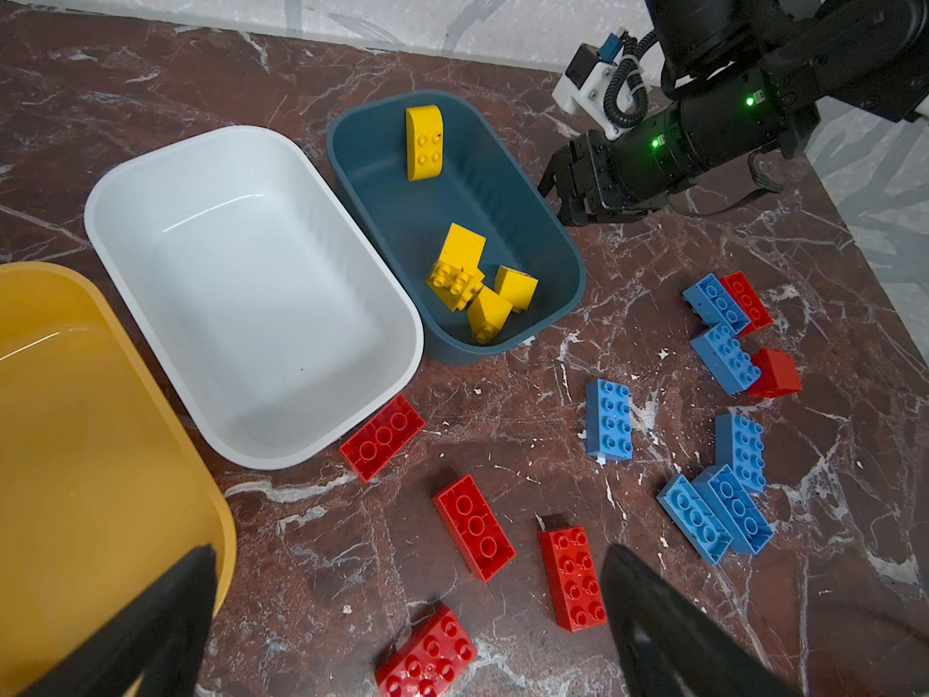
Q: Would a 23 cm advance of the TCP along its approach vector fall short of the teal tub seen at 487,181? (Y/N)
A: Y
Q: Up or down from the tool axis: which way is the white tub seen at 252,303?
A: Down
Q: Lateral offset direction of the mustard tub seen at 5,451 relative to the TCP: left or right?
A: Left
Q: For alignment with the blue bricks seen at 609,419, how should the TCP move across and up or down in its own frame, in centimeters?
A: 18.2 cm to the right / 12.2 cm down
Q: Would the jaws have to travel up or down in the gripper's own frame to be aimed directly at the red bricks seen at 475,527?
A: Down
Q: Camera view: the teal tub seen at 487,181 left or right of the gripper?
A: Right
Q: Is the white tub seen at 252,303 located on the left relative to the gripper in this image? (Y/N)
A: Y
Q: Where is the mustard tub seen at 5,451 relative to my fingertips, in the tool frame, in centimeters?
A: 26.9 cm to the left / 8.9 cm down / 14.7 cm forward
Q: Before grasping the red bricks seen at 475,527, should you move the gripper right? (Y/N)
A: Y
